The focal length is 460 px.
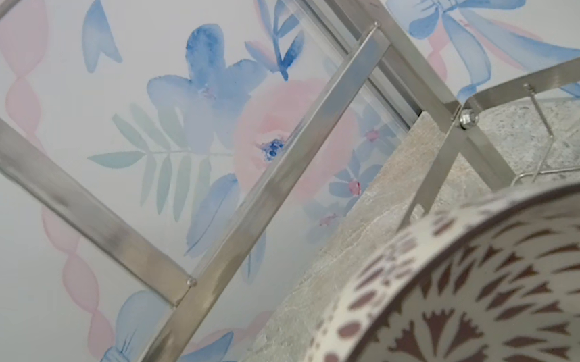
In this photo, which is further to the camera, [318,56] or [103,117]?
[318,56]

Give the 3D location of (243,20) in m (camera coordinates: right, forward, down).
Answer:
(-0.048, 0.460, -0.152)

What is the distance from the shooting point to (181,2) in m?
0.436

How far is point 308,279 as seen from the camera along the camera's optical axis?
0.428 meters

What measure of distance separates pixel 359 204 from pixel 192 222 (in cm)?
16.7

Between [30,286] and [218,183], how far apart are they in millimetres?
188

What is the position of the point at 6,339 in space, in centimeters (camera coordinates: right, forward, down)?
(-25.1, 40.1, 13.1)

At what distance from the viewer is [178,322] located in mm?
170

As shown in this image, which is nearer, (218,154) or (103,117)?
(103,117)

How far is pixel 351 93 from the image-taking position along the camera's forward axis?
0.710ft

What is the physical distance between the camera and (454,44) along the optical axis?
15.86 inches

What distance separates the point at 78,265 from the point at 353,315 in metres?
0.409

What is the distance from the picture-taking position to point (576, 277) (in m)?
0.113

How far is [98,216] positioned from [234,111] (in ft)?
1.028

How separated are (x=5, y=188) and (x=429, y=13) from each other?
15.48 inches

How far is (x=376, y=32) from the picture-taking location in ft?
0.747

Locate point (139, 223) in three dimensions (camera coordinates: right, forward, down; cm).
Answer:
(-14.6, 43.7, 3.8)

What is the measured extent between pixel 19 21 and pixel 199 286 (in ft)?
1.094

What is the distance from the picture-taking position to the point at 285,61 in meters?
0.479

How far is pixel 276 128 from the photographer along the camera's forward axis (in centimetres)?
48.1
